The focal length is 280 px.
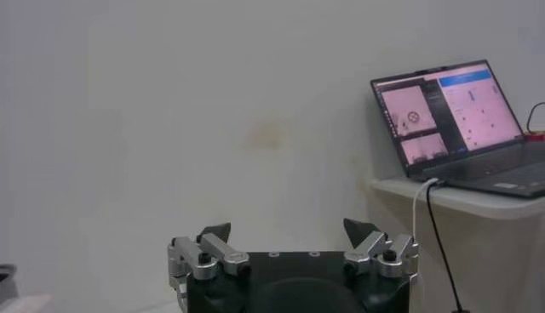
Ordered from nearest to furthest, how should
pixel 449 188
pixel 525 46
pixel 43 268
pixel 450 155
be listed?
pixel 449 188 → pixel 43 268 → pixel 450 155 → pixel 525 46

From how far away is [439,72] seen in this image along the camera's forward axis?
75.2cm

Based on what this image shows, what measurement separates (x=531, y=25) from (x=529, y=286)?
0.798 metres

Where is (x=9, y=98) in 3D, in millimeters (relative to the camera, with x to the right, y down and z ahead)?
(-525, -126, 551)

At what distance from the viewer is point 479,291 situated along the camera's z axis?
2.639 feet

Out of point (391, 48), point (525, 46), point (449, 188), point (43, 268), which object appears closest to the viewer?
point (449, 188)

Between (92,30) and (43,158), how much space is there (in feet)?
0.933

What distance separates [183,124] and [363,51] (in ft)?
1.617

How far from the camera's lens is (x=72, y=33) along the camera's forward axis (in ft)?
1.880

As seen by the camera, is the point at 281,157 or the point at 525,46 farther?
the point at 525,46

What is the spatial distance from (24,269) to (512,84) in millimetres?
1351

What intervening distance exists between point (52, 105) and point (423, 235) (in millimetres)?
925

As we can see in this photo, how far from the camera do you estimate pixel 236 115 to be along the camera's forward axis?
0.656 meters

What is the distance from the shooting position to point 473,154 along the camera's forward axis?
685mm

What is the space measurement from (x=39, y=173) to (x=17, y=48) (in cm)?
25.1

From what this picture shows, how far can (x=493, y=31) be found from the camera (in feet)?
2.729

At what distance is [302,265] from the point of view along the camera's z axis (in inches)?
6.10

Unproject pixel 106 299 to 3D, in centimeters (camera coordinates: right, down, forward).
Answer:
(-36.5, 29.8, 60.0)

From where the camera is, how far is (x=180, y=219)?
0.632 meters

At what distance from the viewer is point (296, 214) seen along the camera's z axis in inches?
27.47

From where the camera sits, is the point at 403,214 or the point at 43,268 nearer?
the point at 43,268

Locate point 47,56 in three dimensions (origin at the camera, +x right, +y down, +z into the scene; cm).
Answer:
(-46.2, -21.4, 56.4)

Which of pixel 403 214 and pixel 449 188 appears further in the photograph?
pixel 403 214
